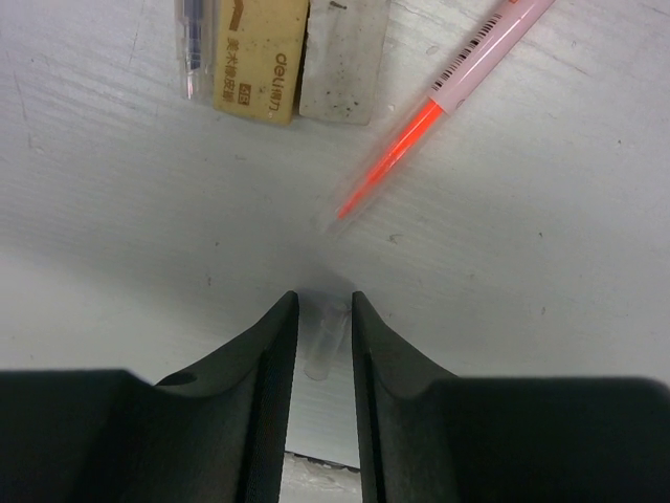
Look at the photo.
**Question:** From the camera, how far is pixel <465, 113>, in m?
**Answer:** Approx. 0.124 m

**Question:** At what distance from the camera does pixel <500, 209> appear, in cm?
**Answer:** Approx. 13.6 cm

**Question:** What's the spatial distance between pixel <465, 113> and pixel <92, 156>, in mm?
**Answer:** Approx. 118 mm

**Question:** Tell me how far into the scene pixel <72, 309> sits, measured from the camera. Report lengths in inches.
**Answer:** Approx. 6.0 in

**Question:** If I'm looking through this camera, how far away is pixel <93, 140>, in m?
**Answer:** Approx. 0.127 m

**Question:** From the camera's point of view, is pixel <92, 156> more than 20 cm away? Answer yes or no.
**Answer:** No

